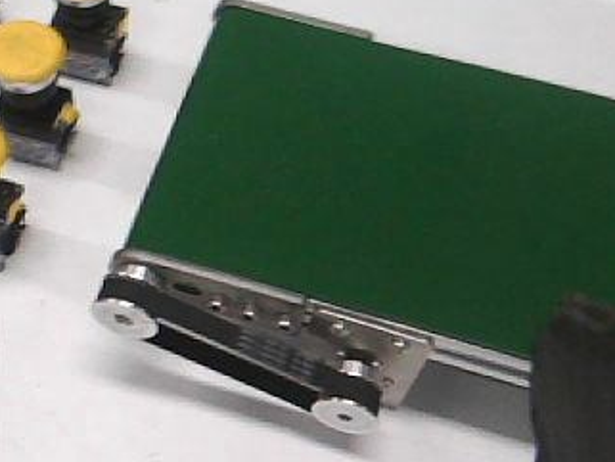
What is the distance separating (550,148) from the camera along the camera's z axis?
0.43 m

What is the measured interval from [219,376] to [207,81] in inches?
5.28

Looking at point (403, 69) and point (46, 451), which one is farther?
point (403, 69)

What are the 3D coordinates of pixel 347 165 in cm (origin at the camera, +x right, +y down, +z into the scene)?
(1.8, -2.9, 41.4)

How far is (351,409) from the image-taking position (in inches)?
15.12

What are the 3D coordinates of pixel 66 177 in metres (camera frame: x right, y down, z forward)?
(-0.122, -0.027, 0.472)

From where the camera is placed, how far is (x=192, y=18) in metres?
0.54

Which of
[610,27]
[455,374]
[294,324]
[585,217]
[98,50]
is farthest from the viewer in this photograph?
[610,27]

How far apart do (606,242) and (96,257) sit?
9.15 inches

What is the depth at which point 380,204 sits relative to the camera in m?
0.41

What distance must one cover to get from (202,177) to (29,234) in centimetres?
10.6

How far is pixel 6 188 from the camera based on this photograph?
418 millimetres

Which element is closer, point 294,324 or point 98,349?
point 294,324

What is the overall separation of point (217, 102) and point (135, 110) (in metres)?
0.09

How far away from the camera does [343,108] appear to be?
430mm

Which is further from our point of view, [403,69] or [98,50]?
[98,50]

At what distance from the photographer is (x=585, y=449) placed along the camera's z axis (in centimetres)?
10.9

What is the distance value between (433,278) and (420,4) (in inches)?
9.56

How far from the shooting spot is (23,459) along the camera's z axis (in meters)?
0.40

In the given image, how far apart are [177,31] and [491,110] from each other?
0.644 ft

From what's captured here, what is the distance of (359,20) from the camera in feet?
1.83

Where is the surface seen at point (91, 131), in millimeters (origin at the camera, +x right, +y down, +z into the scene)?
(-114, -52, 489)

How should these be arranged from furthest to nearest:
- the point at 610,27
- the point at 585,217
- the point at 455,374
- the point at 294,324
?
the point at 610,27 > the point at 455,374 > the point at 585,217 > the point at 294,324
